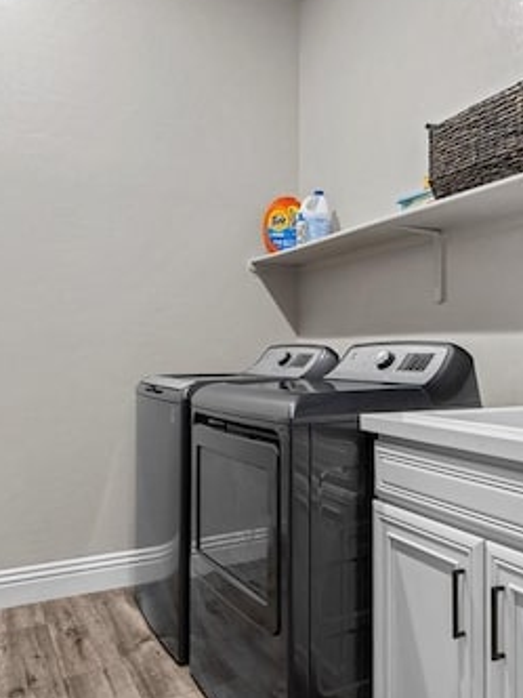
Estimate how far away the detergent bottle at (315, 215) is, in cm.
262.1
